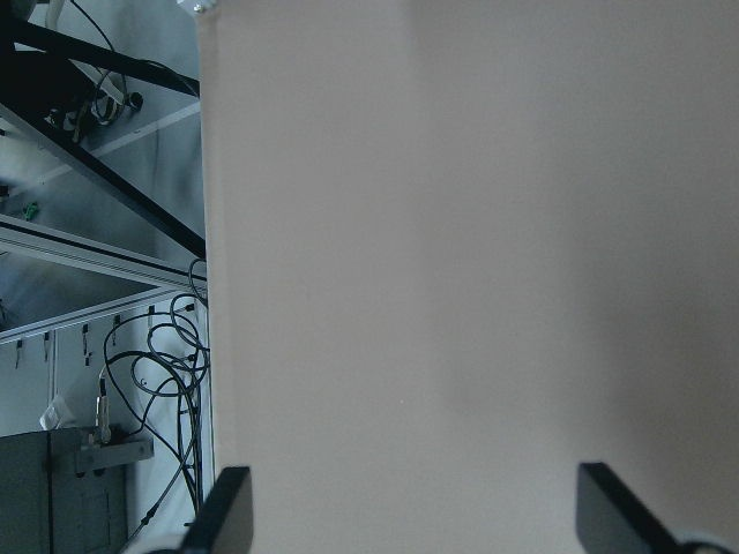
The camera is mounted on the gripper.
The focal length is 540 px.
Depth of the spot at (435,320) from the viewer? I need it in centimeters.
37.1 cm.
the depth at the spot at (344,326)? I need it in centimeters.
39.9 cm.
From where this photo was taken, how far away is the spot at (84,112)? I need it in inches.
69.3 in.
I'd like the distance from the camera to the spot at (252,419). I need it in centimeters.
41.7 cm.
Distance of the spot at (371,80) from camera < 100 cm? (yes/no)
Yes.
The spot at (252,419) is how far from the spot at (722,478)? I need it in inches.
12.2 in.
